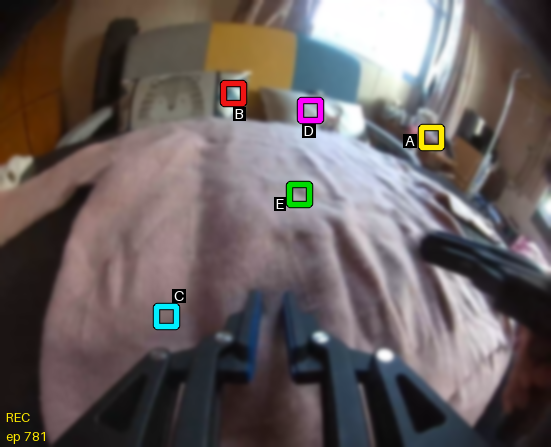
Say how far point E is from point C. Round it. Roughly 16 cm
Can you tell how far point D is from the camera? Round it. Roughly 70 cm
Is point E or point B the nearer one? Point E
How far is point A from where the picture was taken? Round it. Roughly 90 cm
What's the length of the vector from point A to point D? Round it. Roughly 84 cm
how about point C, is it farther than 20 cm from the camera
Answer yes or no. No
